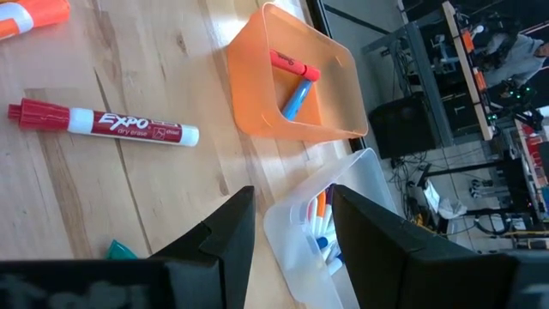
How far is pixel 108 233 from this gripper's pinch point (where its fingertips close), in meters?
0.15

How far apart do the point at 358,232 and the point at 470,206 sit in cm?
430.6

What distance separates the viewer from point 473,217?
3.15 metres

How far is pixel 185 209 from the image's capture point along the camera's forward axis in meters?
0.23

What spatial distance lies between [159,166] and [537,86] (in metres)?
3.64

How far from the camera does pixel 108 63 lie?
21.6cm

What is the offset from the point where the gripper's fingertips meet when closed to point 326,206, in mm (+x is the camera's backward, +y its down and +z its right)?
(-254, 52, 59)

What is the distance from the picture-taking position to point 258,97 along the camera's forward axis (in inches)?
10.50

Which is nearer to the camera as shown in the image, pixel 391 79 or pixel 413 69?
pixel 413 69

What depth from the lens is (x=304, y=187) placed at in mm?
321

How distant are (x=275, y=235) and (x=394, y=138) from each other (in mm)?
2441

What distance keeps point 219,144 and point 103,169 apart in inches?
4.18

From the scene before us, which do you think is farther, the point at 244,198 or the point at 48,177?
the point at 48,177

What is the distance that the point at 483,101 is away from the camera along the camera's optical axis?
224.5 cm

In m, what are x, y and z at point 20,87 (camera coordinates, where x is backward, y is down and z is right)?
(-0.174, -0.040, -0.159)

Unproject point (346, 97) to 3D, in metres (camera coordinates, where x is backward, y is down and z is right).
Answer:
(-0.407, -0.080, 0.107)

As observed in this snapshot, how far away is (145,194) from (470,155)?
4052 millimetres

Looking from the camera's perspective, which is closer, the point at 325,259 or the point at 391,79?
the point at 325,259

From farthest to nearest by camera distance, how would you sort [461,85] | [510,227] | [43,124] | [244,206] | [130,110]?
[510,227], [461,85], [130,110], [43,124], [244,206]

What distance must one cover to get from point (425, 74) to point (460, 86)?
1.047ft

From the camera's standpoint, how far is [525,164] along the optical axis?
95.04 inches

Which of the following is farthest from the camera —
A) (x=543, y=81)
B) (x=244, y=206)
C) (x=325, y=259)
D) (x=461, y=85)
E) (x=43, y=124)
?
(x=543, y=81)

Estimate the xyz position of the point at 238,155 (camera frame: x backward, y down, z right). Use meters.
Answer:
(-0.291, 0.004, -0.036)

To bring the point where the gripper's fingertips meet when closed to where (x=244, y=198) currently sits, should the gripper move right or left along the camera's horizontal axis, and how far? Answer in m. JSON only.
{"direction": "left", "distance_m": 0.020}

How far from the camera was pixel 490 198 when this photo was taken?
348.4 centimetres

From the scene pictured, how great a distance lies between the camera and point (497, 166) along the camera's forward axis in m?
2.58

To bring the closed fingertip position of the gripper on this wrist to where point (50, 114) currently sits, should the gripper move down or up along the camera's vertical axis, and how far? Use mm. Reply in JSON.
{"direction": "up", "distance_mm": 41}
